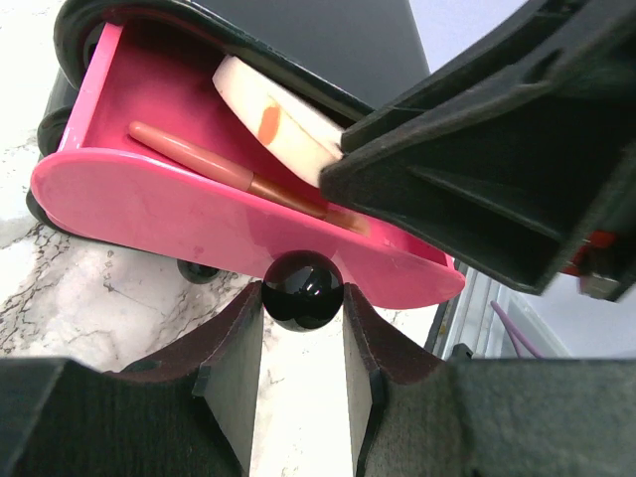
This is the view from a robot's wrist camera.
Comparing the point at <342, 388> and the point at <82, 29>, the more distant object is the point at <342, 388>.
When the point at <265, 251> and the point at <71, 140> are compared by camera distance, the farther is the point at <265, 251>.
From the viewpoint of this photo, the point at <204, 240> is 13.6 cm away.
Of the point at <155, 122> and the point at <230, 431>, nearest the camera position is the point at <230, 431>.
